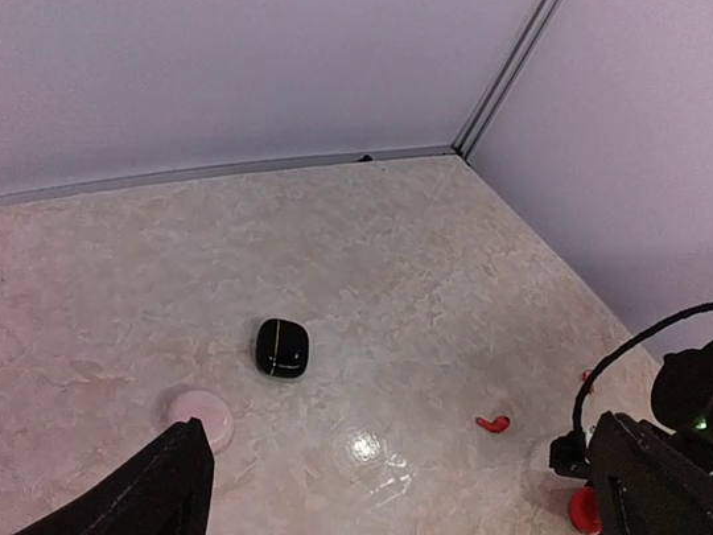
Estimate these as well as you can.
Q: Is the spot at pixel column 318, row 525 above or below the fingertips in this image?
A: In the image, the spot at pixel column 318, row 525 is below the fingertips.
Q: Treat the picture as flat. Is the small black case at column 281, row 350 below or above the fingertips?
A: The small black case at column 281, row 350 appears above the fingertips in the picture.
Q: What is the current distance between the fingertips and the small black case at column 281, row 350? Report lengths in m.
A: Close to 0.293 metres.
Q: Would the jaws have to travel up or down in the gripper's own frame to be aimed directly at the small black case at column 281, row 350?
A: Move the gripper down.
